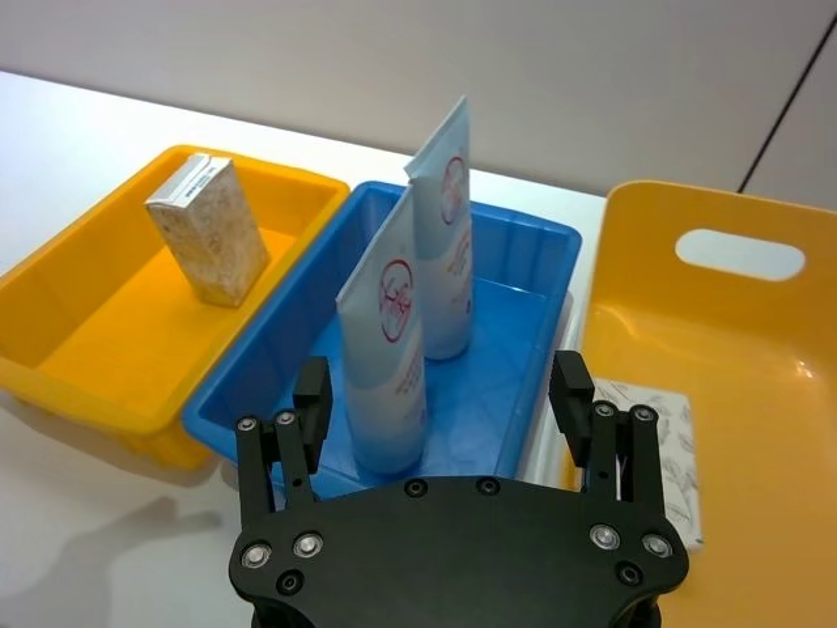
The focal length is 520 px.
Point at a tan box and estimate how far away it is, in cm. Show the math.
Position in the image: (199, 209)
Edges: (172, 254), (249, 211)
Apparent size = sqrt((249 - 172)^2 + (254 - 211)^2) = 88 px
True size: about 6.1 cm
Distance from the camera = focal length * true size / apparent size = 520 * 6.1 / 88 = 36.0 cm
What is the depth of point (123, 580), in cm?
28.7
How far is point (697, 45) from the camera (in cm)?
37.9
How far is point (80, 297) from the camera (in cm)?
38.2
